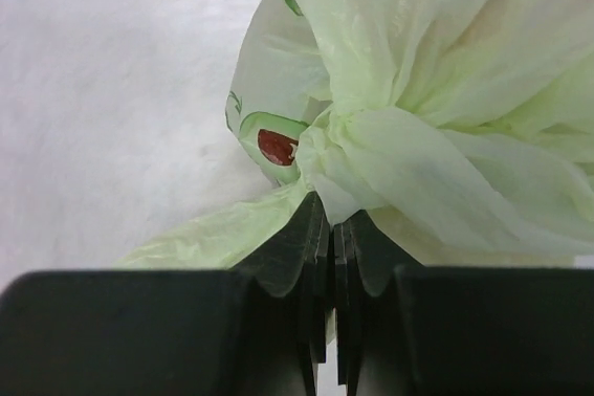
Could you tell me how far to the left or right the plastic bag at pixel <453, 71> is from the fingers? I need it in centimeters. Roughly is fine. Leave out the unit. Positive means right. 5
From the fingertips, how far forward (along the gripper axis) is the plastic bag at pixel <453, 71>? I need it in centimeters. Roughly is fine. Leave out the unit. 4
